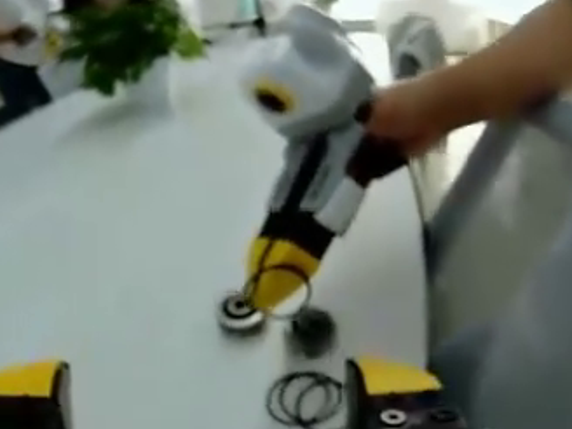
> Need depth of the plant seen at (128, 44) from the camera. Report lengths in millimetres. No need to be exact. Number only.
720
> Need depth of the spot at pixel (28, 307) from the camera. Report lengths in millimetres. No need to be exact. Number only.
306
> Need depth of the spot at pixel (136, 145) from the camera. Report lengths in millimetres. No need to be exact. Number only.
660
> Need depth of the spot at pixel (166, 309) from the camera. Report lengths in millimetres. No need to be exact. Number only.
316
> Need depth of the spot at pixel (201, 128) from the camera. Report lengths in millimetres. No need to be exact. Number only.
710
> Need depth of the spot at pixel (95, 299) from the camera. Report lengths in millimetres. No need to be exact. Number only.
325
> Compute the depth of the spot at pixel (396, 272) in camera coordinates. Report lengths in millimetres. No need to be exact. Number only.
348
